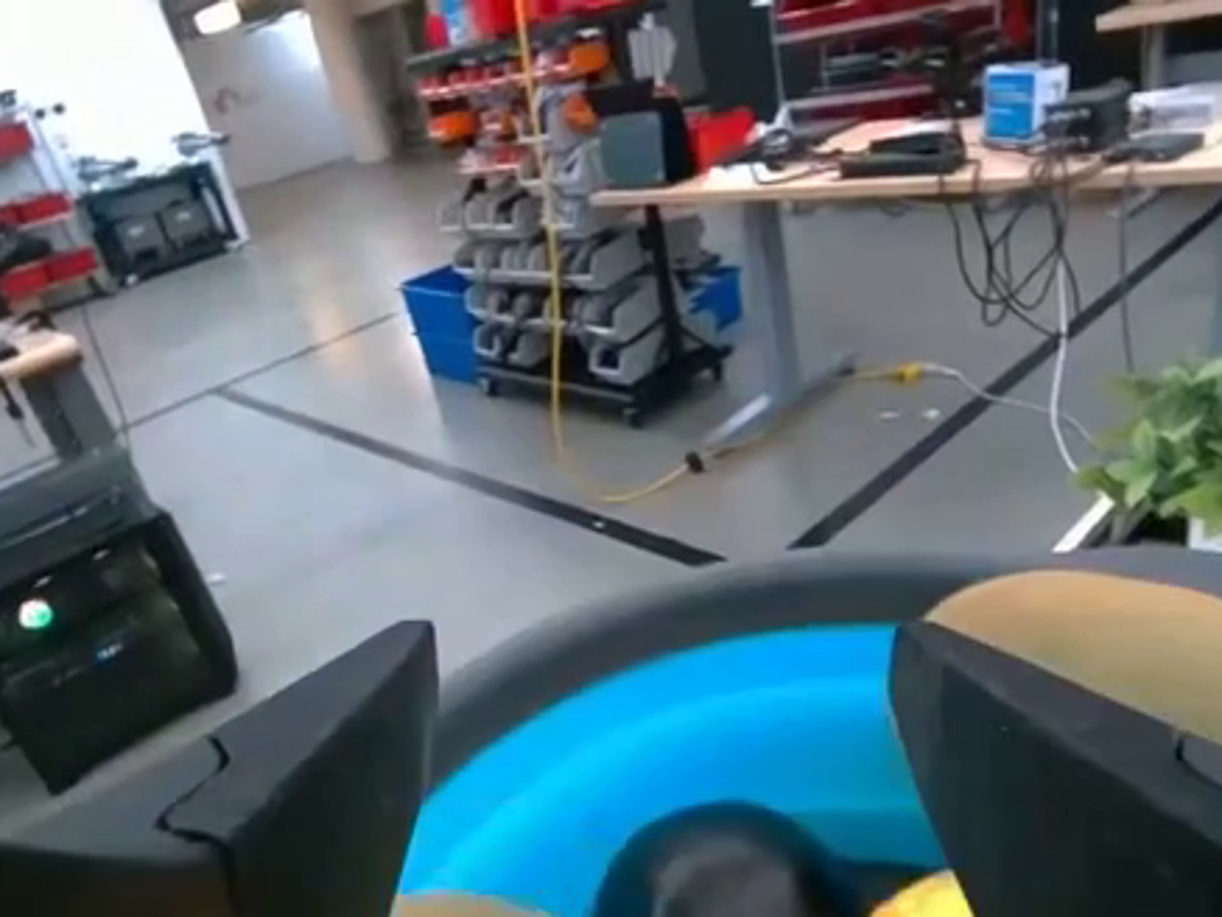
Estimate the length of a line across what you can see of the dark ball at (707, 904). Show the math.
True span ~ 5.0 cm
Endpoints: (599, 904), (851, 904)
Span in the image = 851 - 599 = 252 px
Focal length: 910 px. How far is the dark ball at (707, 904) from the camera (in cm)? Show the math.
Depth = focal length * true span / span in the image = 910 * 5.0 / 252 = 18.1 cm
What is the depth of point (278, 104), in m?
5.632
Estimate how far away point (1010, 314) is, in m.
3.048
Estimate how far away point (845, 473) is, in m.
2.413
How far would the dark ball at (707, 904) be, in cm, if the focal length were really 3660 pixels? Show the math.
Depth = focal length * true span / span in the image = 3660 * 5.0 / 252 = 72.6 cm
